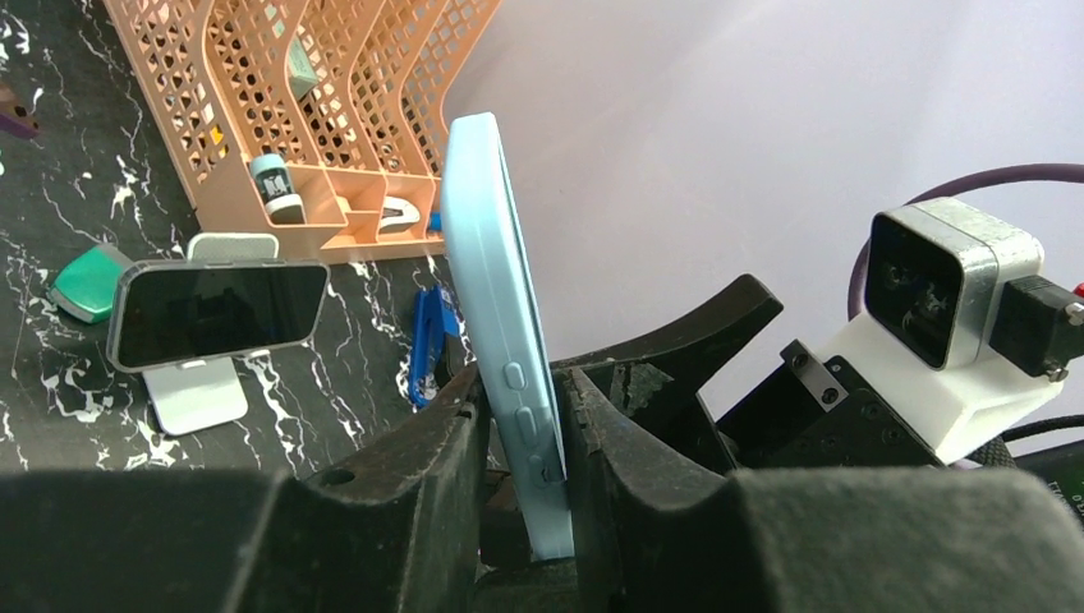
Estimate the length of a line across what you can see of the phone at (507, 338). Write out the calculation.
True span ≈ 1.3 cm
Edges: (473, 346), (541, 331)
Apparent span = sqrt((541 - 473)^2 + (346 - 331)^2) = 70 px
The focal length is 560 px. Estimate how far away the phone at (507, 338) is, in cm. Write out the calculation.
Depth = focal length * true span / apparent span = 560 * 1.3 / 70 = 10.4 cm
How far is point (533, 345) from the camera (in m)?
0.104
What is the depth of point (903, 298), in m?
0.177
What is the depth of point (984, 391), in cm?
15.8
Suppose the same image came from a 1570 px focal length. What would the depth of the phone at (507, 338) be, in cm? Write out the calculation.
Depth = focal length * true span / apparent span = 1570 * 1.3 / 70 = 29.2 cm
